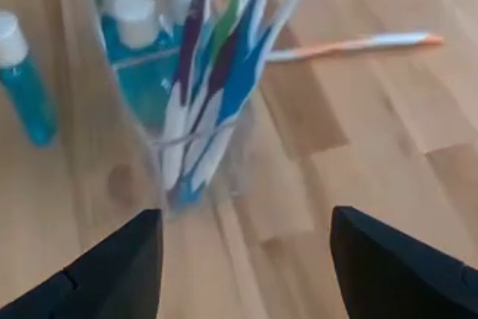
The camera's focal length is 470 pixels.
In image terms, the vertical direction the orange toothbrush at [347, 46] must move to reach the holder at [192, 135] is down.
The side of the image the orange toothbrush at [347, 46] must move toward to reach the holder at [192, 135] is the left.
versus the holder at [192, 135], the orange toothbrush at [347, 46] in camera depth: farther
